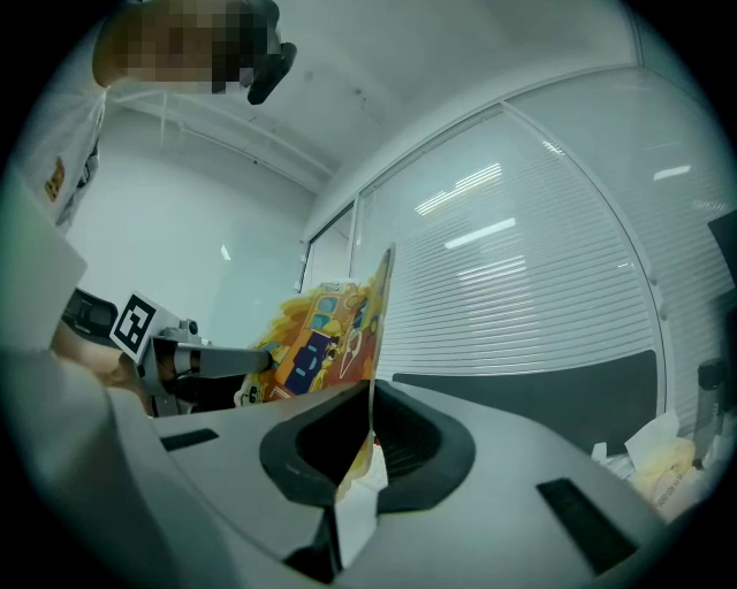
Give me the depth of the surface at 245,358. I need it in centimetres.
It's about 15.1 centimetres away.
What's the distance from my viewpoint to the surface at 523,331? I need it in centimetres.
Depth: 39.5 centimetres.
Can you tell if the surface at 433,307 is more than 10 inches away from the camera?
Yep
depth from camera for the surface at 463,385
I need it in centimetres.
Somewhere near 43.7 centimetres.
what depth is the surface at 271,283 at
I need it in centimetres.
164.0 centimetres from the camera.
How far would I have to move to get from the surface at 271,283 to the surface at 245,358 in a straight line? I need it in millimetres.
Around 1749 millimetres, point to point.
